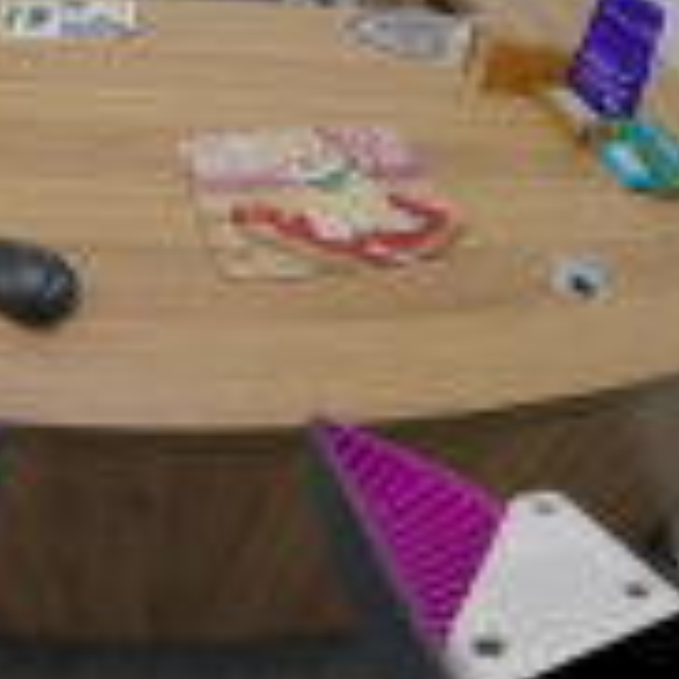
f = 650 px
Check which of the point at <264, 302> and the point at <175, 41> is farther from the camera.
point at <175, 41>

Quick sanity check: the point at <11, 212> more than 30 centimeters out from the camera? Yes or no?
Yes

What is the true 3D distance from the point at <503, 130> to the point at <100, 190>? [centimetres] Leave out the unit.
51.7

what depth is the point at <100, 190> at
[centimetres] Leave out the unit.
55.7

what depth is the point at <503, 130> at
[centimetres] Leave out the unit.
80.2

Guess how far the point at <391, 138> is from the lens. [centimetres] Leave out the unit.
72.0

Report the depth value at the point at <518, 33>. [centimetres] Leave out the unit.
84.3

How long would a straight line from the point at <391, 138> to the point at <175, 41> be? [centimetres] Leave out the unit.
32.2

